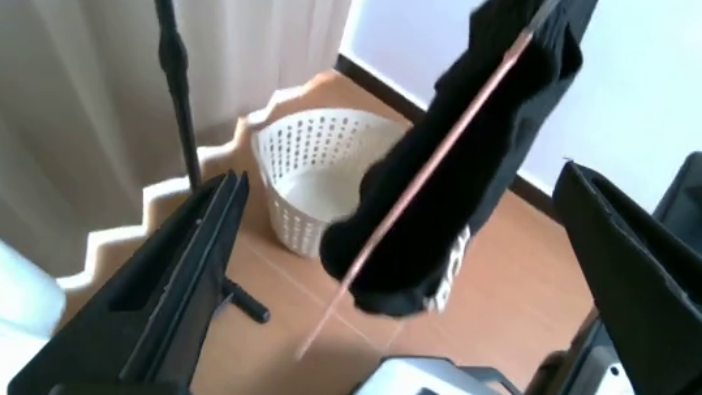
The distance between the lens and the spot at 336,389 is 3.8 feet.
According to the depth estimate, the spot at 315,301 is 4.2 feet from the camera.
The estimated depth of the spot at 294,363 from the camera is 3.9 feet.
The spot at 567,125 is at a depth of 4.4 feet.
